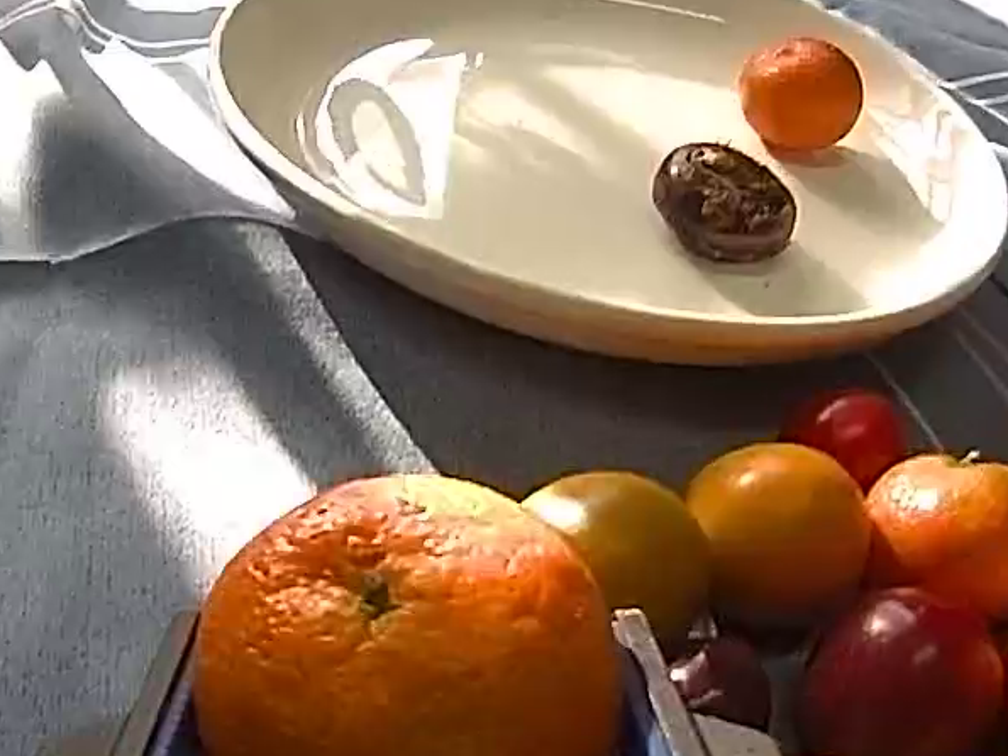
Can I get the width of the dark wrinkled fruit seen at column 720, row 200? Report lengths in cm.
4.2 centimeters.

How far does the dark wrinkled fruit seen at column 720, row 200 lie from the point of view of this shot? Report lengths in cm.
27.8 centimeters.

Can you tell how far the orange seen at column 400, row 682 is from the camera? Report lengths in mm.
91 millimeters.

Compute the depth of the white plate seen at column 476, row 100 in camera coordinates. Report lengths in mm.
341 millimeters.

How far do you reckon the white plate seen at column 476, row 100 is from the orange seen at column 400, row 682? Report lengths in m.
0.279 meters.

